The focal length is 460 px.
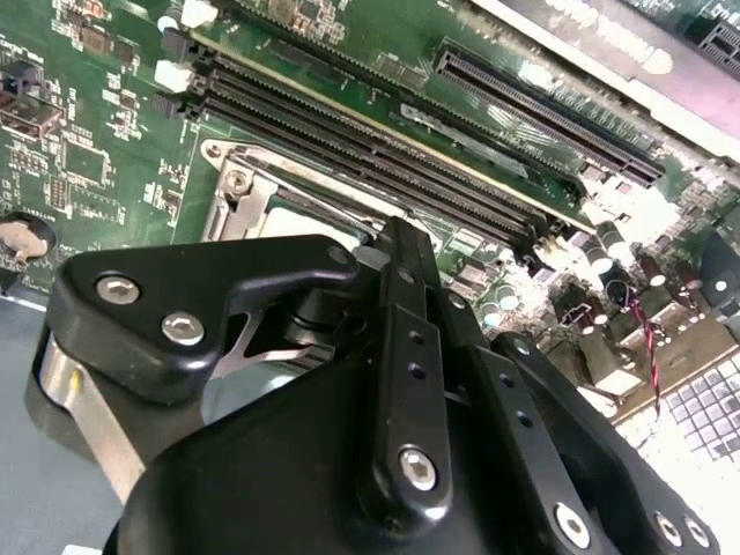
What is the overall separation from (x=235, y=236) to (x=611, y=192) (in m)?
0.149

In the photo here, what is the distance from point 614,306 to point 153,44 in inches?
8.42

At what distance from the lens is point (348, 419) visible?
0.074 m

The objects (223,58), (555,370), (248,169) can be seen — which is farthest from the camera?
(248,169)

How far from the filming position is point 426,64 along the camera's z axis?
0.148 m

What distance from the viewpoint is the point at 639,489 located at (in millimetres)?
80

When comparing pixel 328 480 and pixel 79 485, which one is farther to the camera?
pixel 79 485

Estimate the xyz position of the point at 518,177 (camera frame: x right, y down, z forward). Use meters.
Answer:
(0.048, -0.031, 0.147)

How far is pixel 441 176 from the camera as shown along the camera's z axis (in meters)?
0.169

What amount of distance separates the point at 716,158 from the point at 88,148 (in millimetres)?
198

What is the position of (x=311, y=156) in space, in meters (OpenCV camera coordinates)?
(-0.020, -0.043, 0.166)

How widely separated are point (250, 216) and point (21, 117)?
0.083 meters

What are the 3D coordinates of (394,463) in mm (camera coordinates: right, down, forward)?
(4, 25, 61)

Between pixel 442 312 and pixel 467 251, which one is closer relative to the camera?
pixel 442 312

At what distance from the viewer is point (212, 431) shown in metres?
0.063

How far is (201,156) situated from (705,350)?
0.216 m

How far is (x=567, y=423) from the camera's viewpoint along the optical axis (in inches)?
3.81

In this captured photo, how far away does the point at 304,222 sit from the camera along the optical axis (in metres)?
0.182

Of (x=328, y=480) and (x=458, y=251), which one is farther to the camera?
(x=458, y=251)

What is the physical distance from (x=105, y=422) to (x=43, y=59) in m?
0.147

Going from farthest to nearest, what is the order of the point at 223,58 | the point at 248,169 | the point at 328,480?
1. the point at 248,169
2. the point at 223,58
3. the point at 328,480

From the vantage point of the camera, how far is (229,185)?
0.573 feet

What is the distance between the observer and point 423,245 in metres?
0.145
